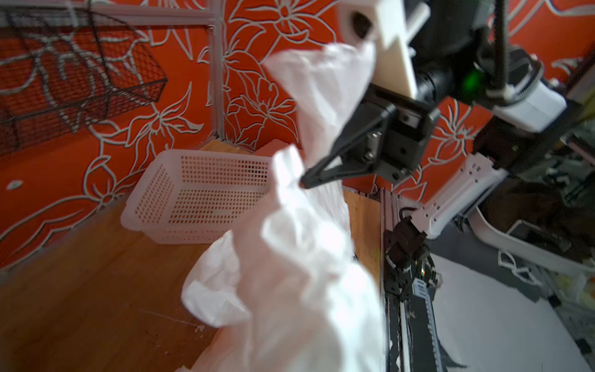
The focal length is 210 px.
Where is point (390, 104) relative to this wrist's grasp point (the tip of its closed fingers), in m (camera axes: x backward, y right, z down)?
(-0.082, 0.075, -0.110)

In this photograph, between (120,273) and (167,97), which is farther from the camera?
(167,97)

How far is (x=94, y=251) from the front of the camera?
17.75 inches

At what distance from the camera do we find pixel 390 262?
572 millimetres

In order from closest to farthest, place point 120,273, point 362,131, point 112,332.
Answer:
point 362,131
point 112,332
point 120,273

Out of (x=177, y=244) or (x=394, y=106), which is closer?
(x=394, y=106)

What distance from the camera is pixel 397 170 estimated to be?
197 mm

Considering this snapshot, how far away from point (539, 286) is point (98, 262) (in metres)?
1.170

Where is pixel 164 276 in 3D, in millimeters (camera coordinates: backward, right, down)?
(-442, -290, 192)

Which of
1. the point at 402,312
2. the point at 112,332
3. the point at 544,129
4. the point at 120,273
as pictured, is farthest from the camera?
the point at 402,312

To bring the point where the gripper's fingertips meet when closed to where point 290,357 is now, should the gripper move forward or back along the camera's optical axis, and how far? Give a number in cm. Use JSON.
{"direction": "back", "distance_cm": 3.4}

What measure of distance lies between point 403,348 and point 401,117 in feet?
1.569

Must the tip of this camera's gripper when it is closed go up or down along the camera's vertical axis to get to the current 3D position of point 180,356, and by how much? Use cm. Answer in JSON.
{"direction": "down", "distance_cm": 23.4}

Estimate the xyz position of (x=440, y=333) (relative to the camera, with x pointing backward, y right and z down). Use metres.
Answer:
(-0.473, 0.316, 0.327)

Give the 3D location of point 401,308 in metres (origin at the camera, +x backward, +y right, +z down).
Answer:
(-0.498, 0.239, 0.288)

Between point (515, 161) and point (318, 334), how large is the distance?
1.511 feet

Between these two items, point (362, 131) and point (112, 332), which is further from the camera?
point (112, 332)

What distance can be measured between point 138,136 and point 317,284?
0.701 metres

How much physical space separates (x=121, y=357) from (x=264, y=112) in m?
0.728

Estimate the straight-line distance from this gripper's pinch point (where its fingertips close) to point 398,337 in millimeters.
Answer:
491

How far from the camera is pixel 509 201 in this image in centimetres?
70.0

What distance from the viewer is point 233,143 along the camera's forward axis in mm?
919

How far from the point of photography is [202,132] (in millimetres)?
850

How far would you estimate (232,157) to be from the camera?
0.632 metres

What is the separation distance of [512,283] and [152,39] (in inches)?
46.82

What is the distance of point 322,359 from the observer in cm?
6.1

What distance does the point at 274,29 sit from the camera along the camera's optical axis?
0.665 m
